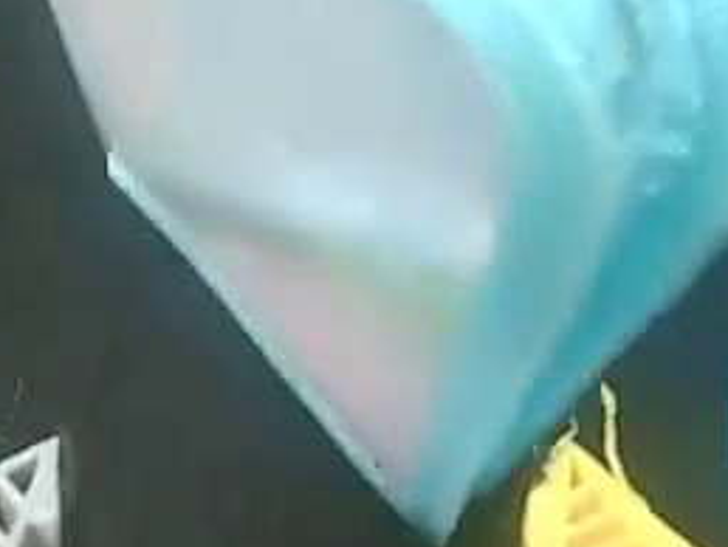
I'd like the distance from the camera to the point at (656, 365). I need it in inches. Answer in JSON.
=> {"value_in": 12.8}
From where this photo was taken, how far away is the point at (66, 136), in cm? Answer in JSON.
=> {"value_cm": 33.2}
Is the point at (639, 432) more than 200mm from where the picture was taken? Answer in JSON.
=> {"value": true}
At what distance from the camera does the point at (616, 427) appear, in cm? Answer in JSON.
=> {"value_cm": 31.6}
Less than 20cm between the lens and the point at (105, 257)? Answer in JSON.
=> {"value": false}
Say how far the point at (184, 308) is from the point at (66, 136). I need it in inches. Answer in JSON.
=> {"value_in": 2.3}
